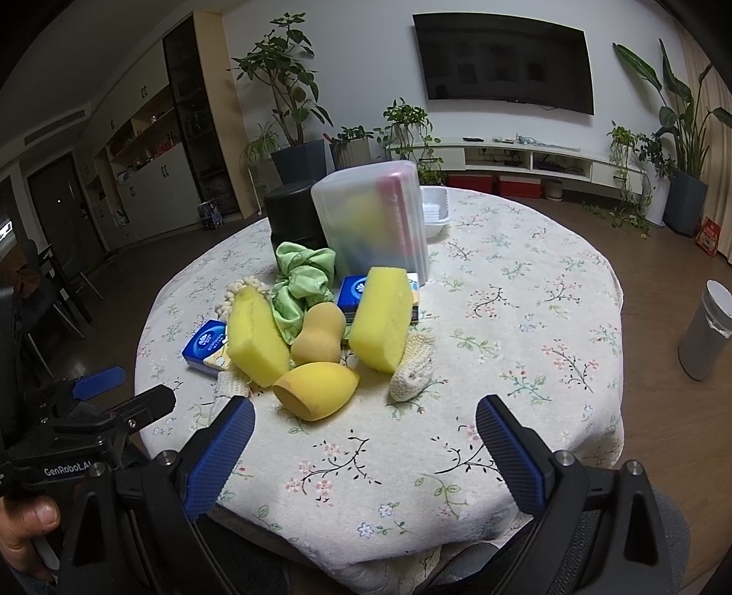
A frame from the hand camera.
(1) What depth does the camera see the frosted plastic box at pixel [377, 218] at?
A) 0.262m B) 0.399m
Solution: A
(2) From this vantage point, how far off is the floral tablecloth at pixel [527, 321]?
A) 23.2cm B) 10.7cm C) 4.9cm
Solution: A
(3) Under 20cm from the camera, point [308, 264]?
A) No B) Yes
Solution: A
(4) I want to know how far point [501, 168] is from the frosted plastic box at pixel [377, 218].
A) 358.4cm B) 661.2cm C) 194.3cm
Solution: C
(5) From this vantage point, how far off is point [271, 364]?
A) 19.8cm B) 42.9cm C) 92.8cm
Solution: A
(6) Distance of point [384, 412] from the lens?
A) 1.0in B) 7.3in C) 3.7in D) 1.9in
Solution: B
